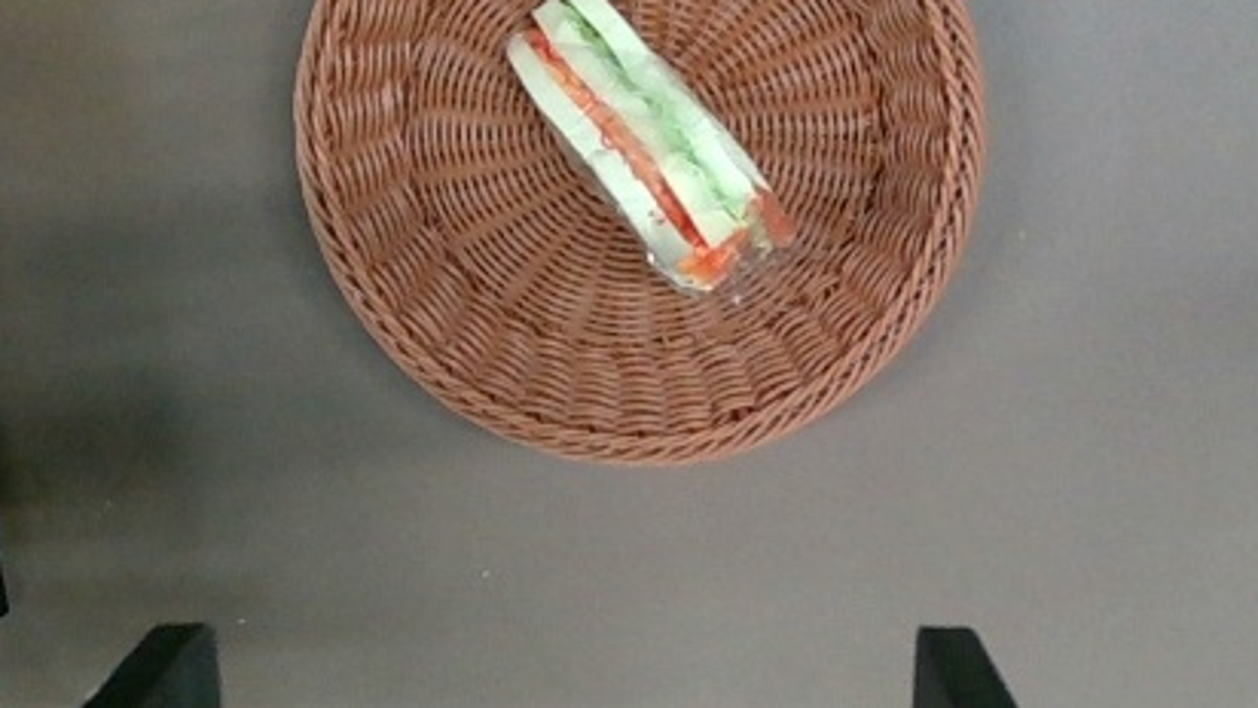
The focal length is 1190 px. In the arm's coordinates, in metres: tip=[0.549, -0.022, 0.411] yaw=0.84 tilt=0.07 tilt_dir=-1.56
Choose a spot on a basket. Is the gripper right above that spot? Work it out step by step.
Basket: at (383, 218)
Where the gripper would land: (665, 243)
Gap right in the image ≈ -0.133 m
Gap up in the image ≈ -0.005 m, ignoring height (the point only appears above the landing spot because of the viewpoint)
Image right, in the arm's axes = (cos(yaw), sin(yaw)) = (cos(0.84), sin(0.84)) = (0.667, 0.745)
Image up, in the arm's axes = (-sin(yaw), cos(yaw)) = (-0.745, 0.667)
Move = gap right × image right + gap up × image up = -0.133 × (0.667, 0.745) + (-0.005) × (-0.745, 0.667) = (-0.085, -0.102) m
Goal = tip + move = (0.549, -0.022) + (-0.085, -0.102) = (0.464, -0.124) m
Length of the move = √((-0.085)² + (-0.102)²) = 0.133 m
Lined up (within 0.02 m)? 0.133 ≥ 0.02, so no
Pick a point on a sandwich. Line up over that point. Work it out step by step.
Sandwich: at (645, 138)
Where the gripper would land: (665, 243)
Gap right in the image ≈ -0.009 m
Gap up in the image ≈ 0.038 m
Image right, in the arm's axes = (cos(yaw), sin(yaw)) = (cos(0.84), sin(0.84)) = (0.667, 0.745)
Image up, in the arm's axes = (-sin(yaw), cos(yaw)) = (-0.745, 0.667)
Move = gap right × image right + gap up × image up = -0.009 × (0.667, 0.745) + 0.038 × (-0.745, 0.667) = (-0.034, 0.019) m
Goal = tip + move = (0.549, -0.022) + (-0.034, 0.019) = (0.515, -0.003) m
Length of the move = √((-0.034)² + 0.019²) = 0.039 m
Lined up already (within 0.02 m)? 0.039 ≥ 0.02, so no
